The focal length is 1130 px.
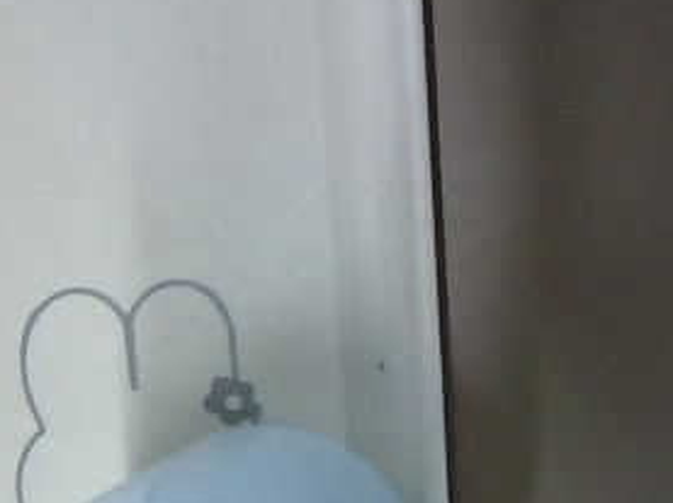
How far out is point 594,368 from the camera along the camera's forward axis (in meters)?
0.211

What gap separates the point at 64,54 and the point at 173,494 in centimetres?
9.4

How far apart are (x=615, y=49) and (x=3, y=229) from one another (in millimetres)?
118

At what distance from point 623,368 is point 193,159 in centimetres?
9.0

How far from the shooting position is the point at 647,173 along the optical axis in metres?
0.207

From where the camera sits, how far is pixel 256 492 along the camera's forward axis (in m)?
0.159

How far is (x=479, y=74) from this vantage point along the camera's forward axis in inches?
8.18

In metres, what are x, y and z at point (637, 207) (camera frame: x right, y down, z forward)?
(0.055, -0.008, 0.208)

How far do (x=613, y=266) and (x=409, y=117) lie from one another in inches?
1.85

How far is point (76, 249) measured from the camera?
21.5cm

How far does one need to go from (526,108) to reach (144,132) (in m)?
0.070

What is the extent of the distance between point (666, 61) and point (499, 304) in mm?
53

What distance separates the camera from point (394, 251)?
8.22 inches

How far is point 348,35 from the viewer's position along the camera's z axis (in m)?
0.206

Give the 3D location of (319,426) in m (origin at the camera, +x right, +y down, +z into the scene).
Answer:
(-0.003, 0.034, 0.215)

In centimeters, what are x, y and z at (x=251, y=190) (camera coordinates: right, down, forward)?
(-1.6, -1.1, 21.1)

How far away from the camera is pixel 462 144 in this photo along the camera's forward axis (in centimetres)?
20.9

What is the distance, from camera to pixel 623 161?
0.207 m
